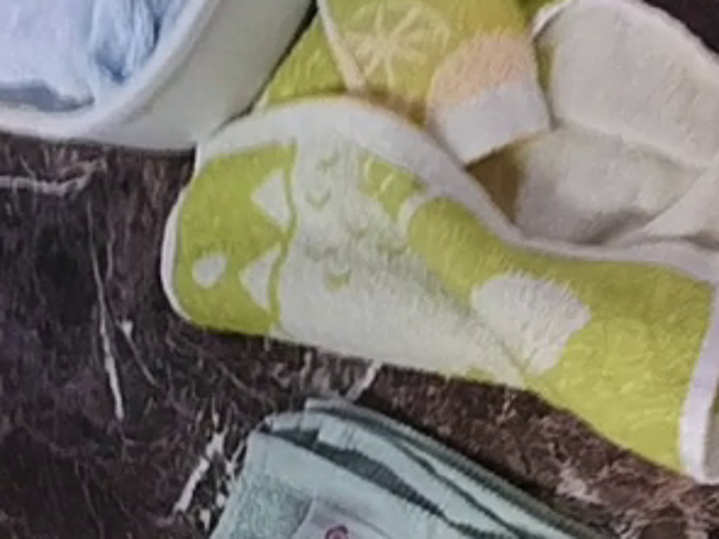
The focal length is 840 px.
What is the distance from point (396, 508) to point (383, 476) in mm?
14

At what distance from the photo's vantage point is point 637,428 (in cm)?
20.4

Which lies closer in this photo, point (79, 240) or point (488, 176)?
point (488, 176)

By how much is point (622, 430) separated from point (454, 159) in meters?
0.107

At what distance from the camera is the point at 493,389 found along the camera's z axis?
0.891 ft

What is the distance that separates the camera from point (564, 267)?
0.751 feet

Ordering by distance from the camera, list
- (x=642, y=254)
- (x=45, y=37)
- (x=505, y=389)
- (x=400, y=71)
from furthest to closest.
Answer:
(x=45, y=37) → (x=400, y=71) → (x=505, y=389) → (x=642, y=254)

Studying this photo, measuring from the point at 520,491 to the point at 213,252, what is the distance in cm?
14.6

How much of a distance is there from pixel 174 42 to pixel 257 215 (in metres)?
0.073

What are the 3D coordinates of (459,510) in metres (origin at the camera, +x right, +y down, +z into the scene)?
(0.031, 0.075, 0.251)

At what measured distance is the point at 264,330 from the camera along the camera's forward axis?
0.306m

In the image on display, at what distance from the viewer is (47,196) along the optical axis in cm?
43.2

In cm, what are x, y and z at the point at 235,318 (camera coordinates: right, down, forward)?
(-4.6, 1.8, 30.8)

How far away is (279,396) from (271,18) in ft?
0.490

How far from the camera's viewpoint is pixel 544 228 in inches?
10.27

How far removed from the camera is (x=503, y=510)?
24.6cm

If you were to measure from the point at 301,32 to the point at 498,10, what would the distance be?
10.0 cm

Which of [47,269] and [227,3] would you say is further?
[47,269]

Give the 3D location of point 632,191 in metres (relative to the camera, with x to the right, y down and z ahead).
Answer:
(0.086, -0.023, 0.254)

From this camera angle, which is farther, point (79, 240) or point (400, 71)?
point (79, 240)

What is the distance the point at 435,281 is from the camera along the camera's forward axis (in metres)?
0.271

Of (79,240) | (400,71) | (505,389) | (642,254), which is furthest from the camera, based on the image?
(79,240)

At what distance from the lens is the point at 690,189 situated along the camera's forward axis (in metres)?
0.240
